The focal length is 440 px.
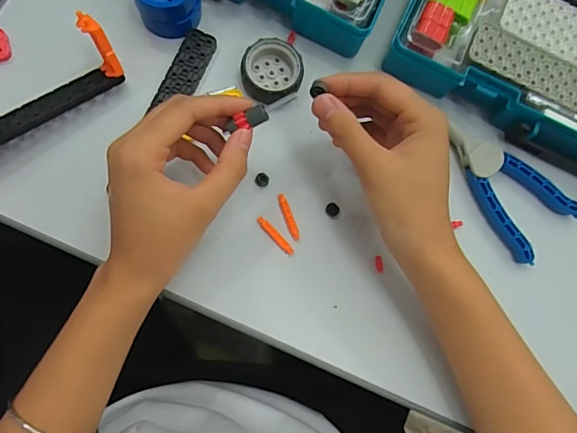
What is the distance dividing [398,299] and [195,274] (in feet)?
0.516

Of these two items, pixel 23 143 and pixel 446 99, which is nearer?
pixel 23 143

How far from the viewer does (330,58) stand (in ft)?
1.234

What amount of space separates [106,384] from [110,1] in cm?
30.1

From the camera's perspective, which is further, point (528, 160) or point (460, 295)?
point (528, 160)

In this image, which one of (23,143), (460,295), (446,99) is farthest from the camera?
(446,99)

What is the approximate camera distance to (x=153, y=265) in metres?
0.280

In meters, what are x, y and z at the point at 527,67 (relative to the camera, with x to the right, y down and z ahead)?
(0.189, -0.118, 0.350)

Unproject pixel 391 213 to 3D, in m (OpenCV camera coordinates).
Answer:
(0.065, -0.002, 0.279)

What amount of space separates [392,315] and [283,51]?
0.740ft

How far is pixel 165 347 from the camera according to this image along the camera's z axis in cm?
56.7

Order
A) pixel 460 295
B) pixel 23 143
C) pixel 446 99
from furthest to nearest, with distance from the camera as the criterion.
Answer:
1. pixel 446 99
2. pixel 23 143
3. pixel 460 295

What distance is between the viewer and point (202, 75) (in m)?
0.357

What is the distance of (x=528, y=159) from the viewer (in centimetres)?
37.9

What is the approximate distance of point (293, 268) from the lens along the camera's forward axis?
0.339 m

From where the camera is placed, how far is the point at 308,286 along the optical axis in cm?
33.8

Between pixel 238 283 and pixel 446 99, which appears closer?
pixel 238 283

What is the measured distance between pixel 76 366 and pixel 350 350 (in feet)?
0.620

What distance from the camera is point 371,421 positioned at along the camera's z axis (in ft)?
1.687

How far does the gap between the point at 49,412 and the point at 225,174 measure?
0.188m

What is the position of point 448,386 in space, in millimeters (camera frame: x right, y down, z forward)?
(120, 128, 332)

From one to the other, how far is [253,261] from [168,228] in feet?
0.278

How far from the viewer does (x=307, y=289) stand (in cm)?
33.8
